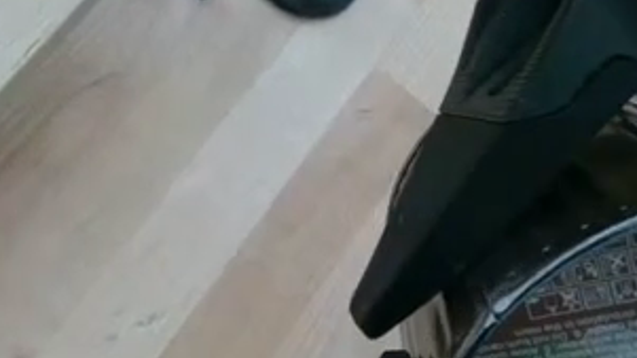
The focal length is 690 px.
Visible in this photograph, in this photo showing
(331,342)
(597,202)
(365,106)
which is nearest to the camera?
(597,202)

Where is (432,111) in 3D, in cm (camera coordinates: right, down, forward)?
(6.9, -4.0, 41.7)

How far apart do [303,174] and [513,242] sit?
287mm

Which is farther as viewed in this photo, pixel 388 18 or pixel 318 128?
pixel 388 18

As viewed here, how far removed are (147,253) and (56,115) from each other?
8.1 centimetres

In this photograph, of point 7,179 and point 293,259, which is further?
point 293,259

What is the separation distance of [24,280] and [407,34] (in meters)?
0.254

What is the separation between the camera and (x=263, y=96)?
1.262ft

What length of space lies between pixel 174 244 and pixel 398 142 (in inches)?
5.62

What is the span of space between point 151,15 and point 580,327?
0.317 m

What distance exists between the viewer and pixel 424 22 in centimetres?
42.8

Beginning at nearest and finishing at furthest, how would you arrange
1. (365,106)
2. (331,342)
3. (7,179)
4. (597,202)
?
(597,202)
(7,179)
(331,342)
(365,106)

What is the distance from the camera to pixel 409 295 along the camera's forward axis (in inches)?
4.05

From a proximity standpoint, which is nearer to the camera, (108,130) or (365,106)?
(108,130)

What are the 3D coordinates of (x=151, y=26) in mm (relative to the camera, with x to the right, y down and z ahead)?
(-87, -79, 373)

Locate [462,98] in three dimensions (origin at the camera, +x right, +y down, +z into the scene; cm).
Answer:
(2.3, -1.3, 11.3)

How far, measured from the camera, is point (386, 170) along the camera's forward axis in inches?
15.70

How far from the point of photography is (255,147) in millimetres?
376

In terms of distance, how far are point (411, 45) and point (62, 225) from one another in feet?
0.737

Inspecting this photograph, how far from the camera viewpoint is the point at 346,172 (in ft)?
1.281

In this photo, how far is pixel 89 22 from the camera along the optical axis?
0.364m

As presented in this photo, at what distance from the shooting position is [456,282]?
3.97 inches

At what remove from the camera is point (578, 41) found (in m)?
0.091
